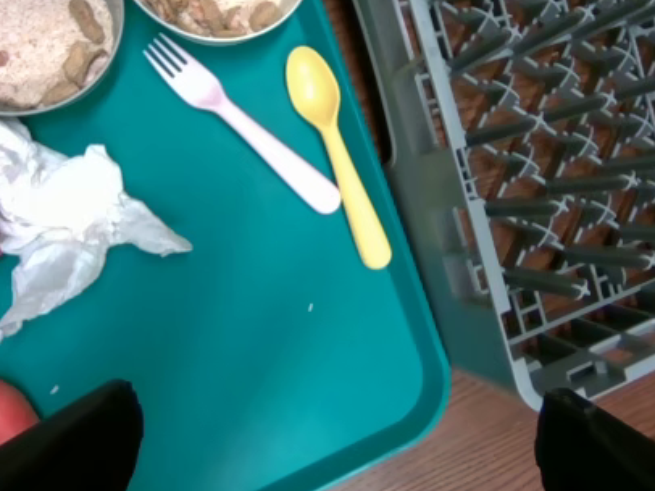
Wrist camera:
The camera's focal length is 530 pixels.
**Question:** Moving sideways, through which edge could the white napkin at (71, 215) leave the frame only after the longer trip: right or left?
**Answer:** right

**Question:** If the white napkin at (71, 215) were dragged vertically to the bottom of the photo, would the bottom-right quarter contain it?
**Answer:** no

